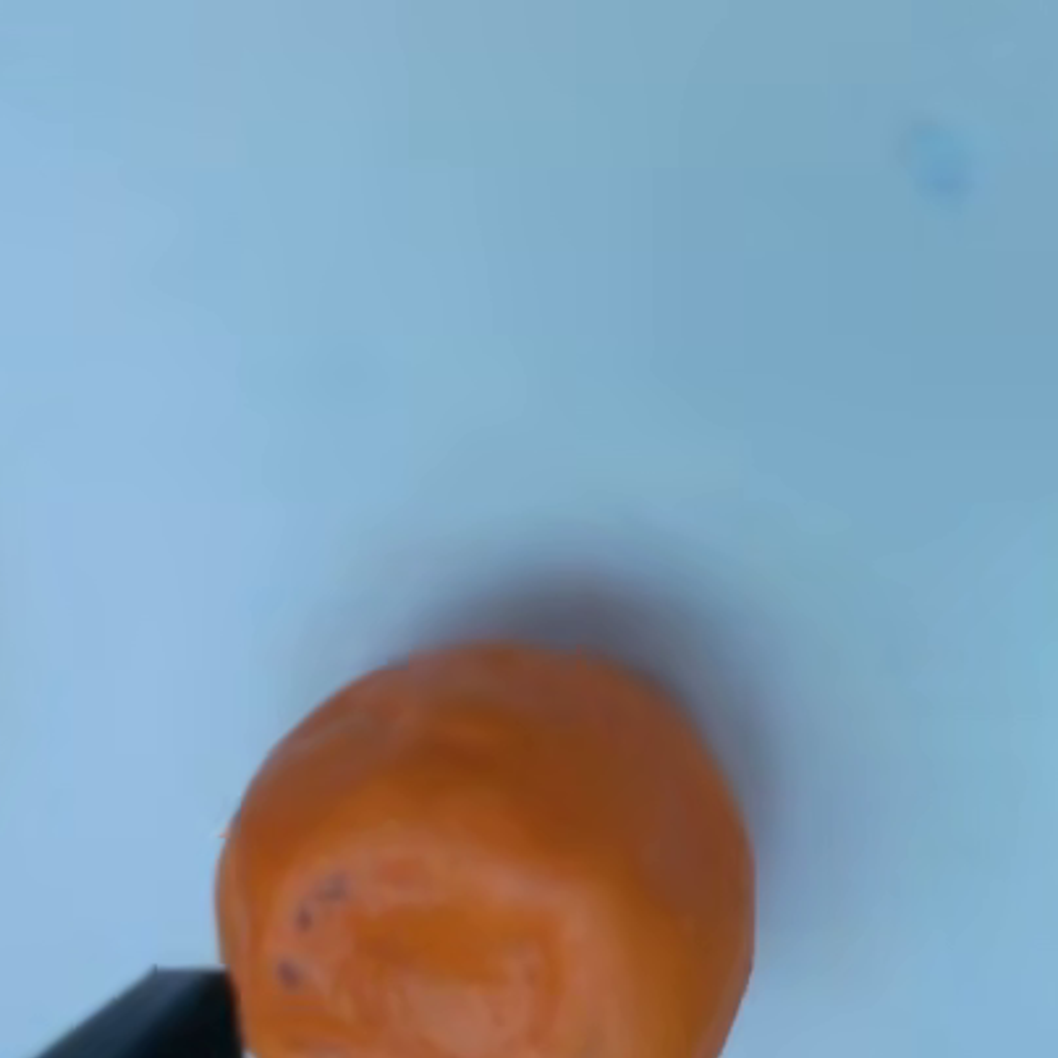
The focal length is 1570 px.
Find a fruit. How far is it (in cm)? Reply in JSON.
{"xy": [485, 896], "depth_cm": 17.9}
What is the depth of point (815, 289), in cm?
22.3
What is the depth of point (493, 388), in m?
0.231
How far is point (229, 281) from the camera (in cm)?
22.9
